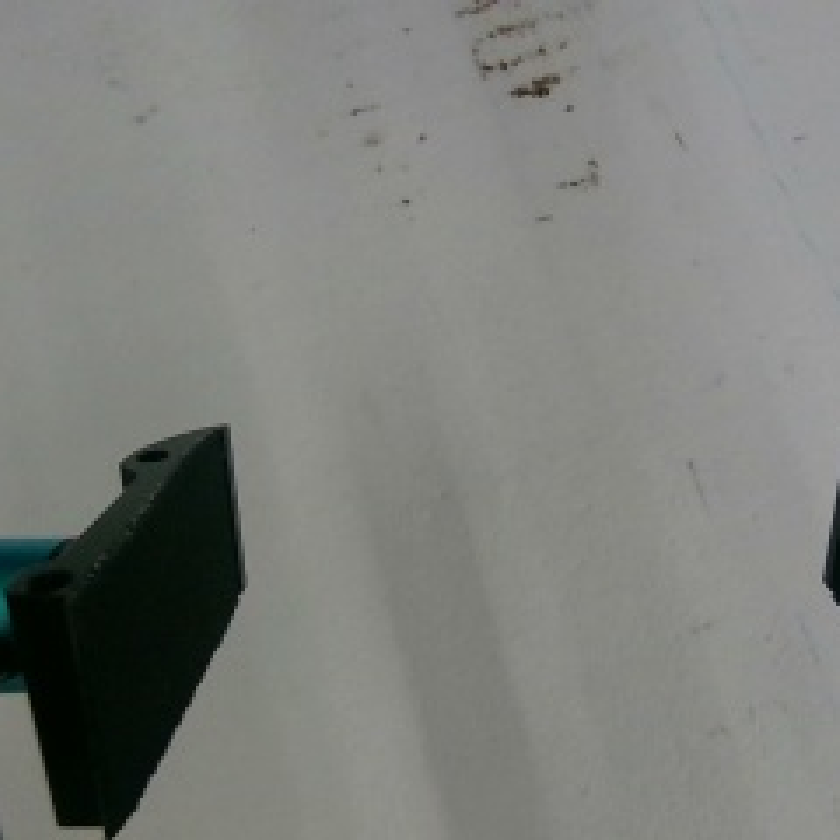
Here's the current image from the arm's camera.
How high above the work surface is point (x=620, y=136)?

0.0 in

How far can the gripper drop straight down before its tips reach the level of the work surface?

4.0 in

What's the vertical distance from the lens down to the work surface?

8.3 in

